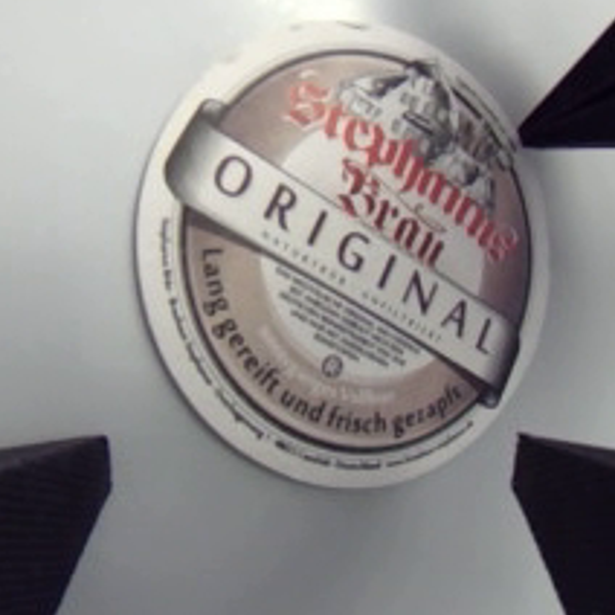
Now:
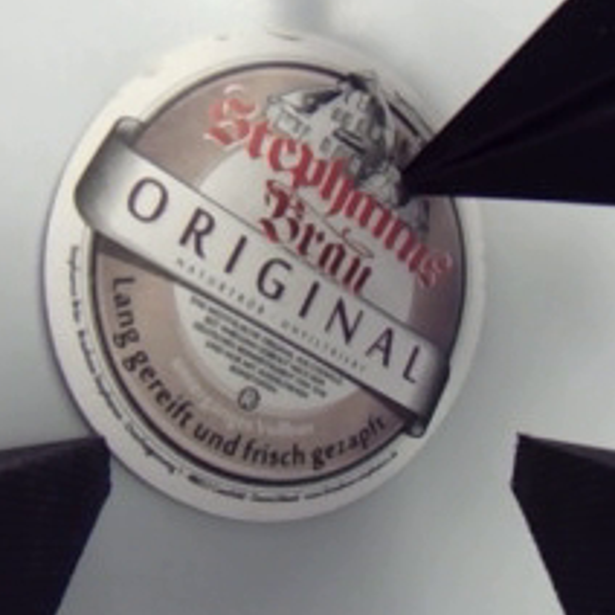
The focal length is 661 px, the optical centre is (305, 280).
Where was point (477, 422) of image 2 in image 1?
[547, 393]
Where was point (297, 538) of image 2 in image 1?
[378, 507]
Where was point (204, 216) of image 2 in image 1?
[286, 191]
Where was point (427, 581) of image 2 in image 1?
[503, 554]
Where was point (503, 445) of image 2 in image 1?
[573, 419]
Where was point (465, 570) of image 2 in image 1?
hidden
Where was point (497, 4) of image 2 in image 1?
out of view
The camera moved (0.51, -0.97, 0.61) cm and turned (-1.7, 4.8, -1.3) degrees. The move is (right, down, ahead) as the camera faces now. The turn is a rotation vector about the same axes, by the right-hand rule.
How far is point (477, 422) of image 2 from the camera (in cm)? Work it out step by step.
Same point in image 1: (547, 393)
Lens distortion: too large to triangulate
Estimated depth ≈ 15.8 cm
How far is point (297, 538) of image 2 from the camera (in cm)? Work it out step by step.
Same point in image 1: (378, 507)
Lens distortion: too large to triangulate
Estimated depth ≈ 13.4 cm
